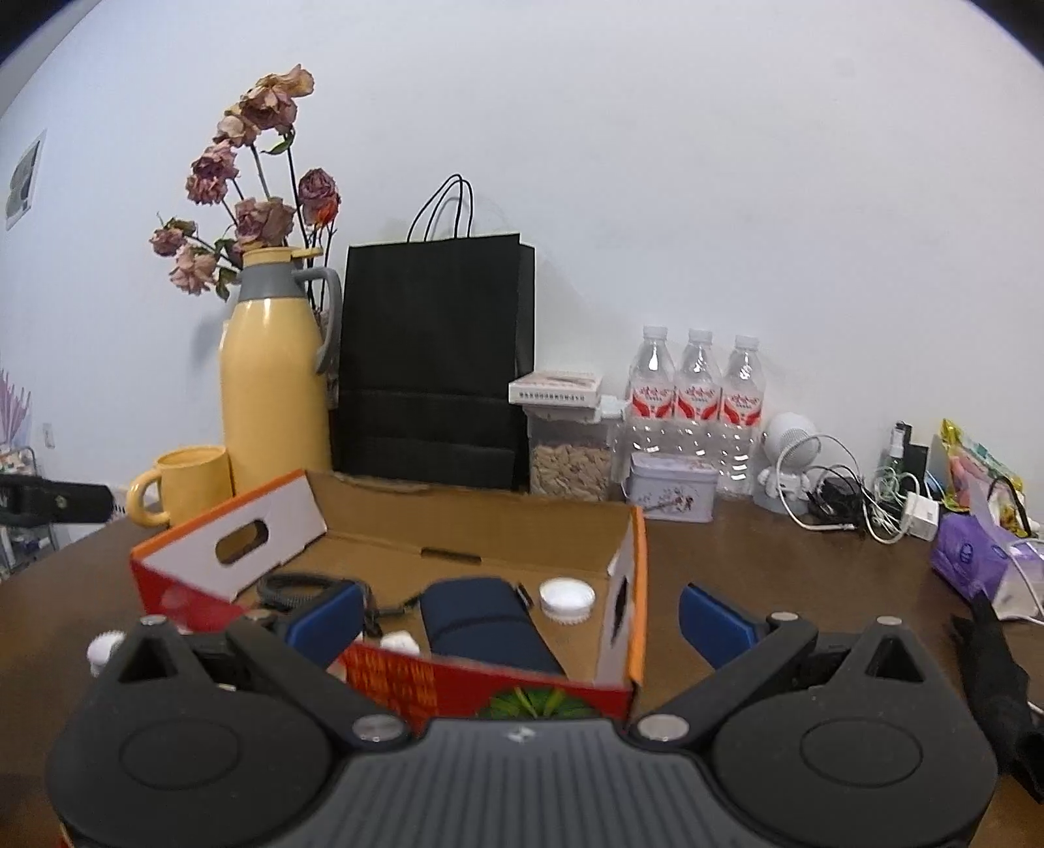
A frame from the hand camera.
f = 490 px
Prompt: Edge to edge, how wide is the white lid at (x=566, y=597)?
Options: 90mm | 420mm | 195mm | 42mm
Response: 42mm

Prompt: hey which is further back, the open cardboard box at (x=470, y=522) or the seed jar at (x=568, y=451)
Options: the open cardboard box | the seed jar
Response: the seed jar

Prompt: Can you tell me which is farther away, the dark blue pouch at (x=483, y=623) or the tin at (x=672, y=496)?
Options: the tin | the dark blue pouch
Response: the tin

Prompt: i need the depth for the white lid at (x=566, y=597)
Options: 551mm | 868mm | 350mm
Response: 350mm

